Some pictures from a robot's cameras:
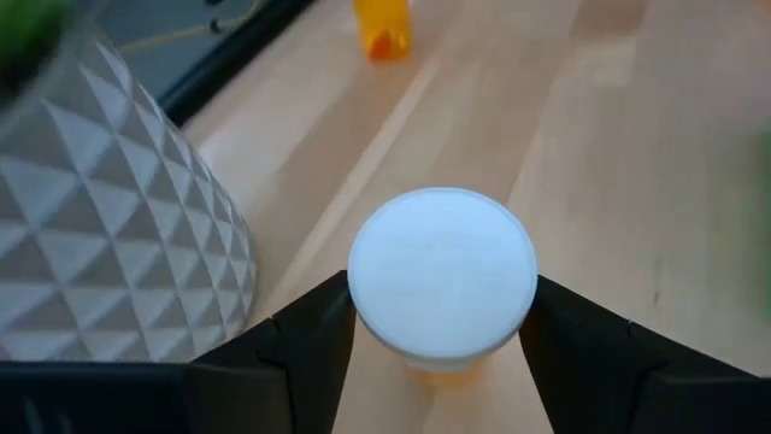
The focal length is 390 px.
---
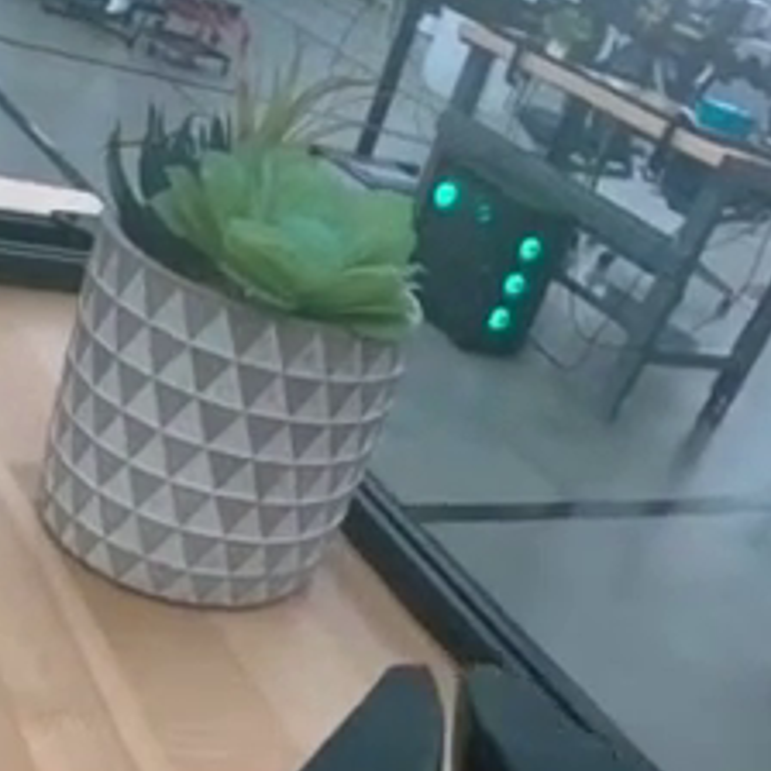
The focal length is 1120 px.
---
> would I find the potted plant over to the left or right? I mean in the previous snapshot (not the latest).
Left.
